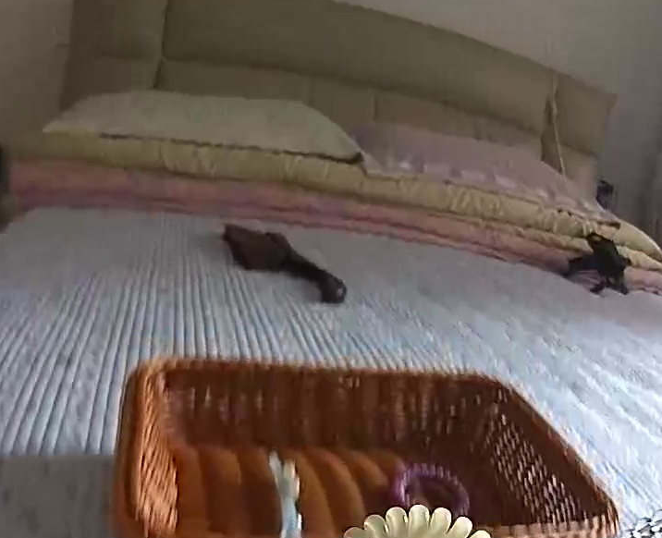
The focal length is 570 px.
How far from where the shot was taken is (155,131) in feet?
3.818

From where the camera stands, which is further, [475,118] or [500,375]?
[475,118]

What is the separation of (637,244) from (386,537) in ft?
5.261

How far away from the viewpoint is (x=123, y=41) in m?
1.559

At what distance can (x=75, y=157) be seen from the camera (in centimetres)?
109.3

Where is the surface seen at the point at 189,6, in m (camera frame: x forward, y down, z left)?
(1.588, -0.828, 0.418)

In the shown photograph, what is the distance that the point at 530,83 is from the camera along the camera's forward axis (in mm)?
1898

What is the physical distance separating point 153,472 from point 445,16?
77.67 inches

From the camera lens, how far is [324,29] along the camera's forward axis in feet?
5.559

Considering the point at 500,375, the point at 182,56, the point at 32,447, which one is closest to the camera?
the point at 32,447

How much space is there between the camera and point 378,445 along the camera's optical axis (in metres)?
0.408

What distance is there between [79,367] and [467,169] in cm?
111.1

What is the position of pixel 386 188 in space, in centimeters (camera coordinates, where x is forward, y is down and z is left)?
(127.6, -18.5, -12.0)

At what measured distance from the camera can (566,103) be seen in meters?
1.944

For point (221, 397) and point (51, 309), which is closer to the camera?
point (221, 397)

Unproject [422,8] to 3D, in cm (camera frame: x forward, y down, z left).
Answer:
(186.7, -94.4, -30.4)

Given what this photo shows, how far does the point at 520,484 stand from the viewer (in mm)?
366

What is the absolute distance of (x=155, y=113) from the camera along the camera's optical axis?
1.212 metres

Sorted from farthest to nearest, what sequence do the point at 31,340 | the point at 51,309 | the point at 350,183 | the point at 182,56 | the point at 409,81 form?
the point at 409,81 → the point at 182,56 → the point at 350,183 → the point at 51,309 → the point at 31,340

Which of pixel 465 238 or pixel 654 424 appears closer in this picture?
pixel 654 424

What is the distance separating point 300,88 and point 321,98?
0.238 ft

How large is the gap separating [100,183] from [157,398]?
0.866m

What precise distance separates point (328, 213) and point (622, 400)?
2.463 ft
